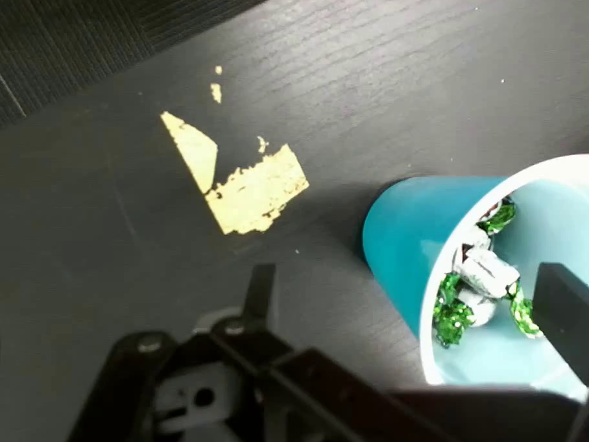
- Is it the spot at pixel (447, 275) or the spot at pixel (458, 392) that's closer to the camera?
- the spot at pixel (458, 392)
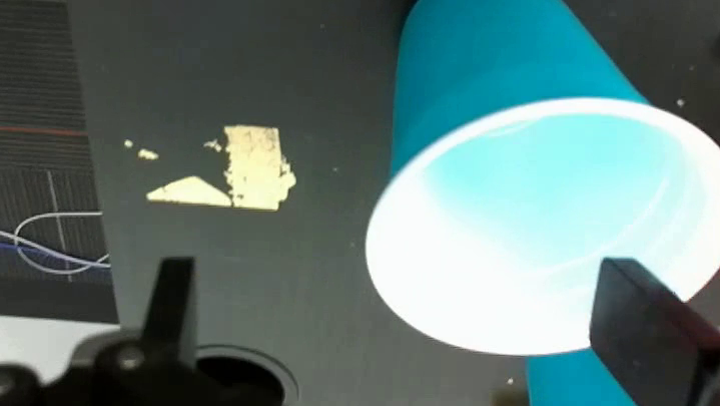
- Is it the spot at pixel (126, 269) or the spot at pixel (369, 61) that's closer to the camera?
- the spot at pixel (369, 61)
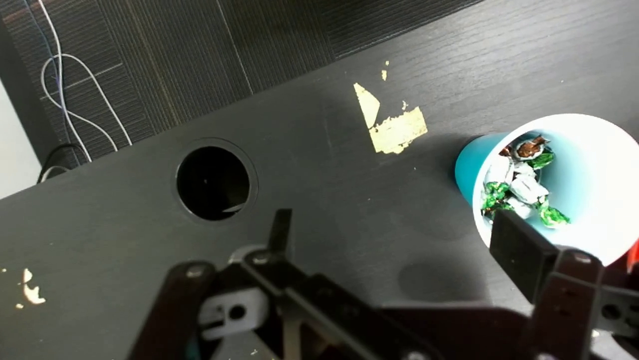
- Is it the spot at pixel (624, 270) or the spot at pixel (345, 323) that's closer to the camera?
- the spot at pixel (345, 323)
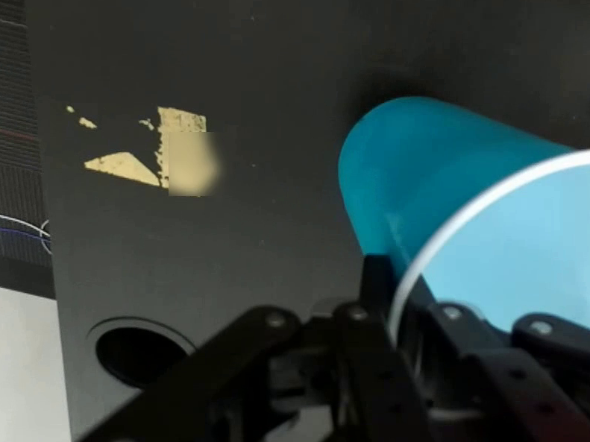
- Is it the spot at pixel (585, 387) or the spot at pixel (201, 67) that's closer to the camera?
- the spot at pixel (585, 387)
